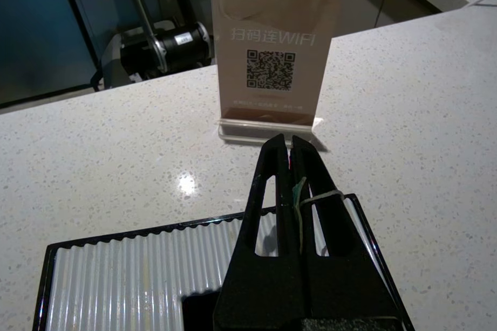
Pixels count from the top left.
[request] Looking at the picture, what's the actual width of the QR sign near (270, 63)?
1: 8.8 centimetres 2: 4.3 centimetres
[reply] 2
